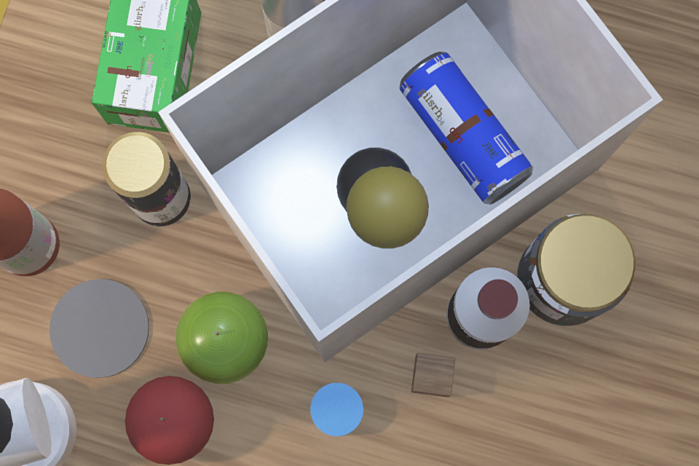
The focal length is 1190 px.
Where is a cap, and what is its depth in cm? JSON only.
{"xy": [336, 409], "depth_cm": 100.3}
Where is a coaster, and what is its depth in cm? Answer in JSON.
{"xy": [99, 328], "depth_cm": 103.6}
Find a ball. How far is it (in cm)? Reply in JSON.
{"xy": [387, 207], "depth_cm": 93.0}
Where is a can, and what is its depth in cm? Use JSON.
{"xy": [146, 178], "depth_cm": 92.7}
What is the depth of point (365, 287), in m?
1.044
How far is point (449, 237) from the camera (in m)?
1.052
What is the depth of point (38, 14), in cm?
109.0
